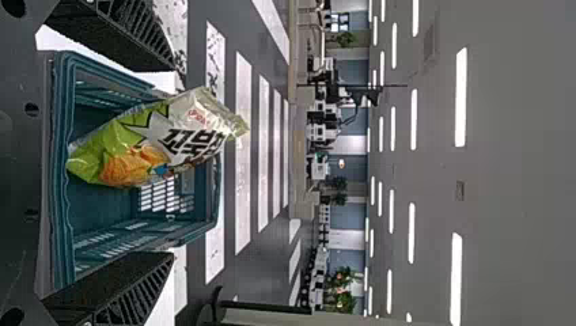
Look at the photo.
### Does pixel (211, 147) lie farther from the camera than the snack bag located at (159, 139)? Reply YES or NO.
YES

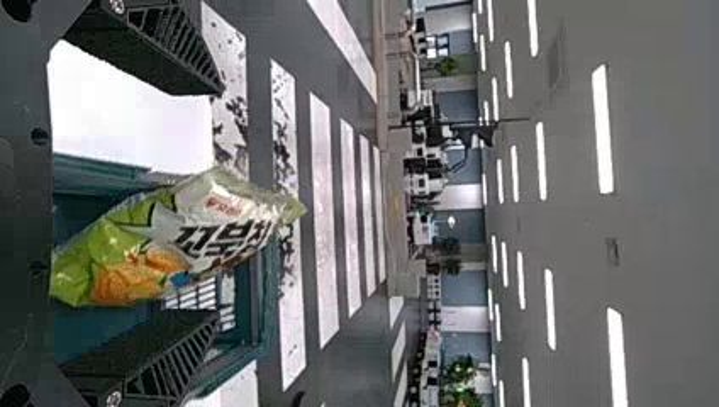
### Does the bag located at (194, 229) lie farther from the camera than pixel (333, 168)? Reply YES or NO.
NO

